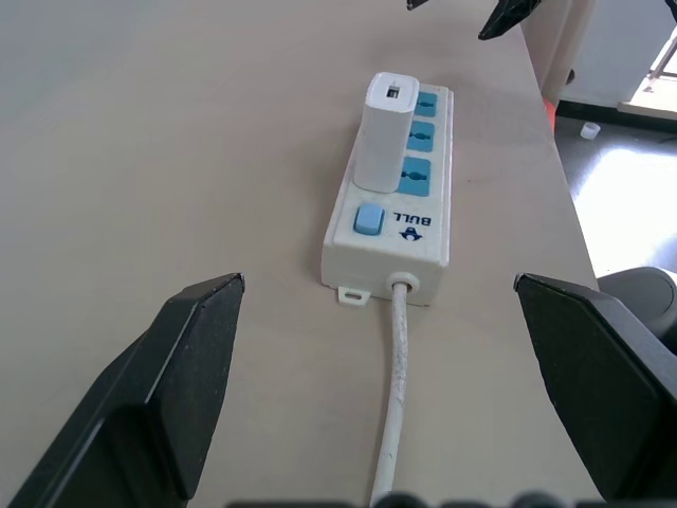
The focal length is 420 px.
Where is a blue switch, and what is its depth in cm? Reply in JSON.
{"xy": [370, 214], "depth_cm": 19.8}
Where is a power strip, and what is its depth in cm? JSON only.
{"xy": [386, 238], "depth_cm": 19.2}
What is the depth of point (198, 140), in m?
0.29
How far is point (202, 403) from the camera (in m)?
0.07
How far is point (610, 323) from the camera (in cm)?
7.2
